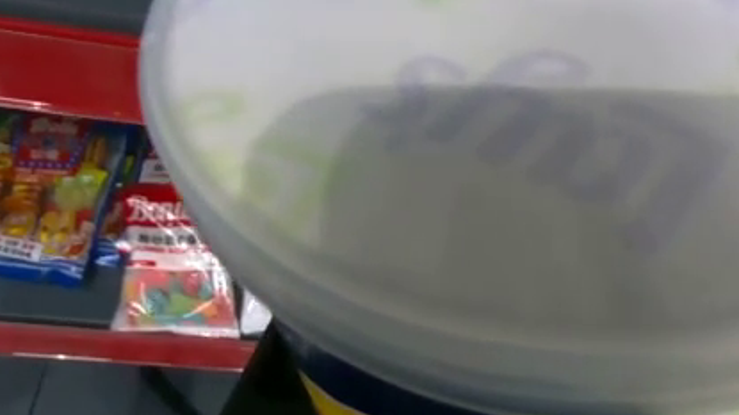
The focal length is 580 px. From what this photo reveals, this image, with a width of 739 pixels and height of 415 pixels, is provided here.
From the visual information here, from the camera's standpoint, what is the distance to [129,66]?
27.7cm

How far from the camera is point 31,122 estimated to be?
2.256 ft

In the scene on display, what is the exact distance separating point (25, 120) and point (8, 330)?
0.235 metres

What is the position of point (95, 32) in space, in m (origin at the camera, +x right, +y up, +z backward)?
(-0.119, 0.076, -0.272)

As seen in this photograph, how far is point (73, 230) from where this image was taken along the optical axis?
0.630 metres

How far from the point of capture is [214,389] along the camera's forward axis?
0.959 metres

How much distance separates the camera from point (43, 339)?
61.8cm

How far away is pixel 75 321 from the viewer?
609 millimetres

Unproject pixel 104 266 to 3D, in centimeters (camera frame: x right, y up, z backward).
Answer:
(-27.9, -6.4, -63.8)

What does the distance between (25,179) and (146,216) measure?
136 mm

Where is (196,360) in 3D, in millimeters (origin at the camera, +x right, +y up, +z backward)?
(-184, -167, -635)

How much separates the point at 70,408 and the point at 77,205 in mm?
453

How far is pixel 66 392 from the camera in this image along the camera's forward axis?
0.938m

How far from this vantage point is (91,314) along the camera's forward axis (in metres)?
0.613

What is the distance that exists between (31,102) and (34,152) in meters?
0.432

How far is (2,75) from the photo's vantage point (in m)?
0.279
